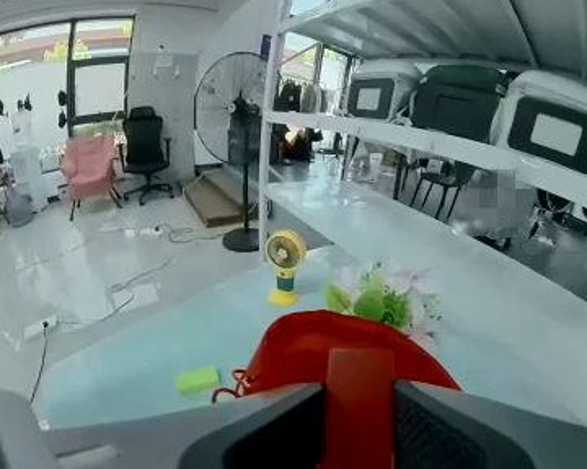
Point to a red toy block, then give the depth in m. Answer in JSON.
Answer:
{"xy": [359, 412], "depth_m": 0.088}

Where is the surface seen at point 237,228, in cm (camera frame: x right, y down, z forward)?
(-52.2, -5.6, 234.3)

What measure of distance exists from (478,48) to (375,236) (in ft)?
2.888

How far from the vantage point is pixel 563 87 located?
12.42 inches

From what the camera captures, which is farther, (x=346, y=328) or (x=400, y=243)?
(x=400, y=243)

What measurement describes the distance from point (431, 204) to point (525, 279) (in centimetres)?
230.8

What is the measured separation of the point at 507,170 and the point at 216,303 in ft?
2.123

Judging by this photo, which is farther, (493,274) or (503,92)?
(493,274)

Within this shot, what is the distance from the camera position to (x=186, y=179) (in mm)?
3709

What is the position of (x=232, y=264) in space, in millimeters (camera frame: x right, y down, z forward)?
(-469, 223, 1903)

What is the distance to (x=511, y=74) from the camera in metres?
0.665

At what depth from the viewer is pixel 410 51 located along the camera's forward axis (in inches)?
38.23

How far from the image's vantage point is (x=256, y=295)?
530 mm

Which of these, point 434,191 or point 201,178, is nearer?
point 434,191

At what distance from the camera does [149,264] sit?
1842 mm

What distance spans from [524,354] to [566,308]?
1.378ft

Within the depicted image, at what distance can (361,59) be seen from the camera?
4.239 feet

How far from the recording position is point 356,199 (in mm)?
1266
